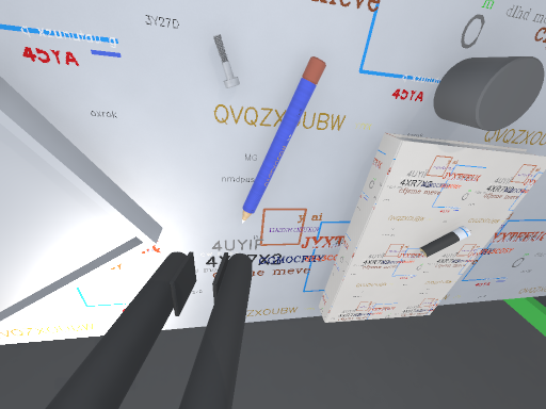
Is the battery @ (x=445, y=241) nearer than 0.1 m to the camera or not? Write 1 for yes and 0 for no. 0
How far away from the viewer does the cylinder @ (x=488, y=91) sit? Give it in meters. 0.138
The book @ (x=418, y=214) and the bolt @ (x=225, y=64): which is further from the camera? book
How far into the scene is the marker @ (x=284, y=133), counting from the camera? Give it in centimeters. 15.9
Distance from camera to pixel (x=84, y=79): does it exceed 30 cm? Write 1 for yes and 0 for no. 0
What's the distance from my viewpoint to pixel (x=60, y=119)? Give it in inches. 5.7
